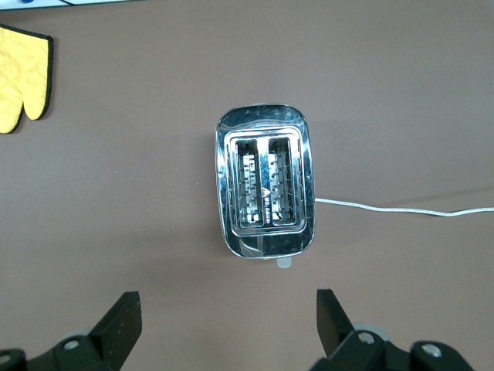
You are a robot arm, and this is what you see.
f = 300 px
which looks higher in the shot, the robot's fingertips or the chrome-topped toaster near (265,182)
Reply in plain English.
In the shot, the chrome-topped toaster near (265,182) appears higher than the robot's fingertips.
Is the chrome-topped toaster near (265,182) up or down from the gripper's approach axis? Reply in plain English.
For pointing at the chrome-topped toaster near (265,182), the required vertical shift in gripper coordinates is up.
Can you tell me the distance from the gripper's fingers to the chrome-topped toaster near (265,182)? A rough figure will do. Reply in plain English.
The chrome-topped toaster near (265,182) lies roughly 33 cm from the fingertips.
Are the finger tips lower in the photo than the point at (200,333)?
No.
